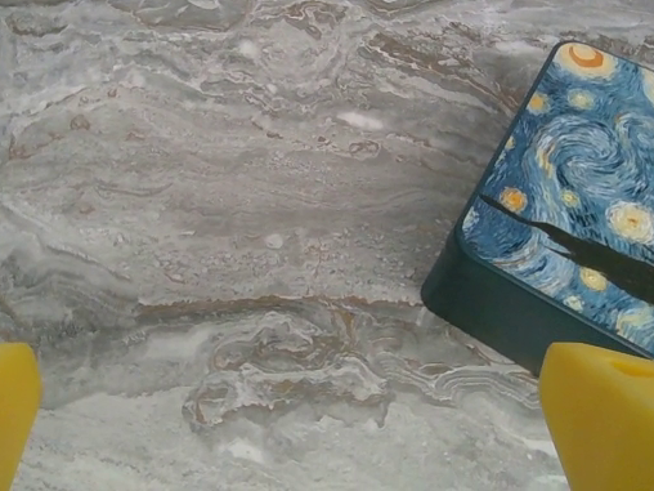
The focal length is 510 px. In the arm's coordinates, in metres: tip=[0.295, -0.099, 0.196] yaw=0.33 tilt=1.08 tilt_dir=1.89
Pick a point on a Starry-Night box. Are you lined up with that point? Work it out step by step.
Starry-Night box: pixel (564, 249)
Going straight down, the gripper lands at: (279, 480)
Gap right in the picture ≈ 0.126 m
Gap up in the picture ≈ 0.083 m
Picture right, in the arm's axes = (cos(yaw), sin(yaw)) = (cos(0.33), sin(0.33)) = (0.946, 0.324)
Picture up, in the arm's axes = (-sin(yaw), cos(yaw)) = (-0.324, 0.946)
Move = gap right × picture right + gap up × picture up = 0.126 × (0.946, 0.324) + 0.083 × (-0.324, 0.946) = (0.092, 0.119) m
Goal = tip + move = (0.295, -0.099) + (0.092, 0.119) = (0.387, 0.020) m
Length of the move = √(0.092² + 0.119²) = 0.150 m
Lined up (within 0.02 m)? 0.150 ≥ 0.02, so no
